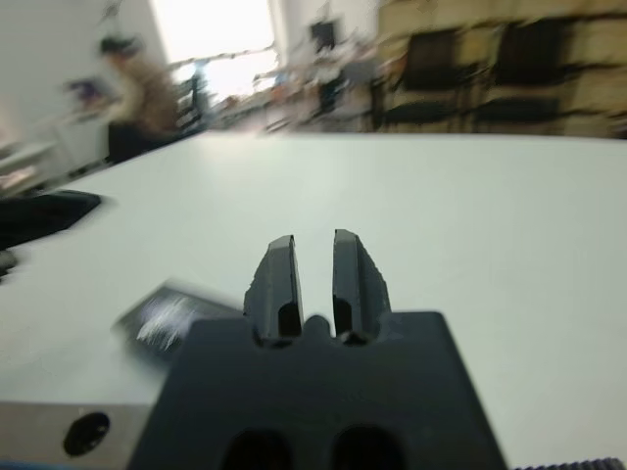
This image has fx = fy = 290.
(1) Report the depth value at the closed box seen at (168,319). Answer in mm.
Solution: 231 mm
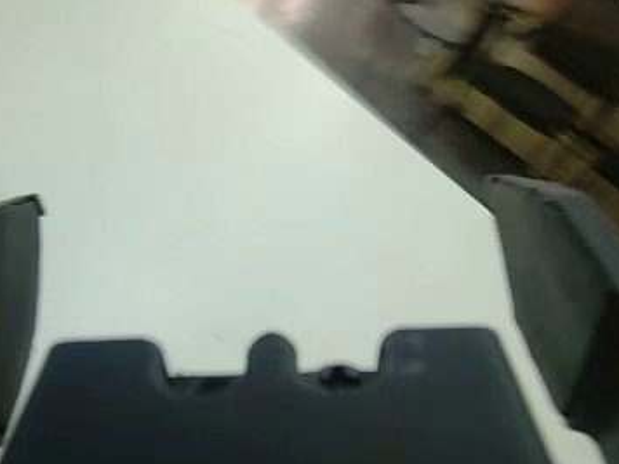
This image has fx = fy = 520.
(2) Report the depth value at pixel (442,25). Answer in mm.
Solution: 2440 mm
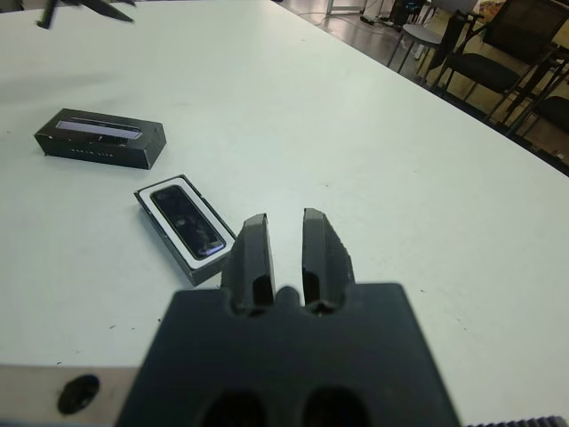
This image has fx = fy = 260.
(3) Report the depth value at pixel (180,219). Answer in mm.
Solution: 236 mm
